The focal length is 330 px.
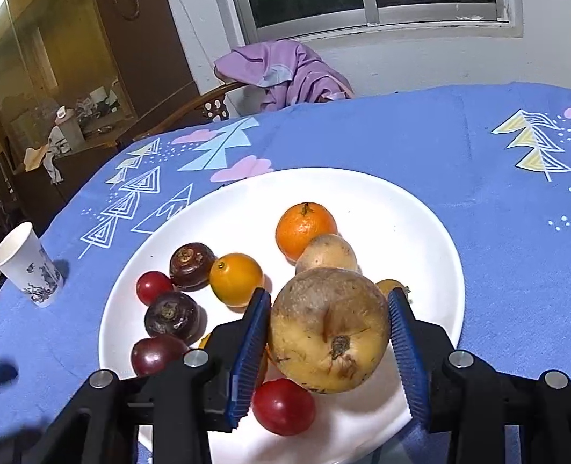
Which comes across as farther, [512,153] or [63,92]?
[63,92]

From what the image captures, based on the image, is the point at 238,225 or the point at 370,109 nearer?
the point at 238,225

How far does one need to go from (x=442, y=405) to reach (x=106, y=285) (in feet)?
1.119

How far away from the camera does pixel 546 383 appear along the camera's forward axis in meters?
0.057

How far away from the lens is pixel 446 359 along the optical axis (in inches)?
2.89

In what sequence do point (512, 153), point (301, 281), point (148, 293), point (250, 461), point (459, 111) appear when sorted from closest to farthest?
point (301, 281) < point (250, 461) < point (148, 293) < point (512, 153) < point (459, 111)

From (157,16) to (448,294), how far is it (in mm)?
1413

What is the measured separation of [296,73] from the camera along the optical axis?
3.025 feet

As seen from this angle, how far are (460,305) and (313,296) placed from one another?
0.099 meters

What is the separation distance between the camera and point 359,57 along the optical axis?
1110 mm

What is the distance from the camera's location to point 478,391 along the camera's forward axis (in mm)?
60

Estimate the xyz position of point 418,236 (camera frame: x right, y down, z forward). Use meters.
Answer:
(0.092, 0.004, 0.216)

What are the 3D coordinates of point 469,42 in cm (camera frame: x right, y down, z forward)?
(65.0, -68.9, 91.8)

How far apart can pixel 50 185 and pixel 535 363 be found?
1.689 m

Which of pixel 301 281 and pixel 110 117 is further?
pixel 110 117

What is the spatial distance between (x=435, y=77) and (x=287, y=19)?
676mm

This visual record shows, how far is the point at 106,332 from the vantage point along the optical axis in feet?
0.696

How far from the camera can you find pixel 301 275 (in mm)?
118

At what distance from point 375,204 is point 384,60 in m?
1.073

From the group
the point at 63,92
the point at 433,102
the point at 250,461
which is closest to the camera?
the point at 250,461

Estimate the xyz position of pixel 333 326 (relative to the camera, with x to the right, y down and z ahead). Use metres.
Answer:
(0.015, 0.030, 0.102)

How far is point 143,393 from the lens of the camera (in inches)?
2.97

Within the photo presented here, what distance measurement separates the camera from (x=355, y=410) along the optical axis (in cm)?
15.7
